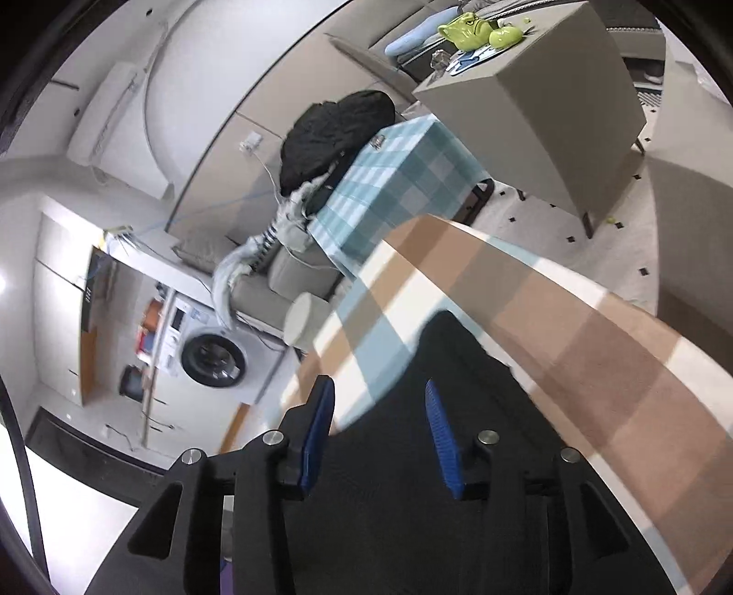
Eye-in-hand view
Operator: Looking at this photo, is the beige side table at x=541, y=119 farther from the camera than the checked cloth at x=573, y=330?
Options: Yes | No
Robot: Yes
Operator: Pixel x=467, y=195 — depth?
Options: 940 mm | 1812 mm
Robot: 940 mm
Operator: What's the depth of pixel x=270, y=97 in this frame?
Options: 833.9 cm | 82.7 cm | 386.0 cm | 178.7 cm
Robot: 178.7 cm
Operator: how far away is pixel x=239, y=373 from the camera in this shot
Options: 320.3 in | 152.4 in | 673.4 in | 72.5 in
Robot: 72.5 in
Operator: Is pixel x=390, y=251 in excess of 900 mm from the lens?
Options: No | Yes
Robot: No
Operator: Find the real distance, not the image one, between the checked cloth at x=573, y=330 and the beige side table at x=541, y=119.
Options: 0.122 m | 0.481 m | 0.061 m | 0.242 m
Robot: 0.481 m
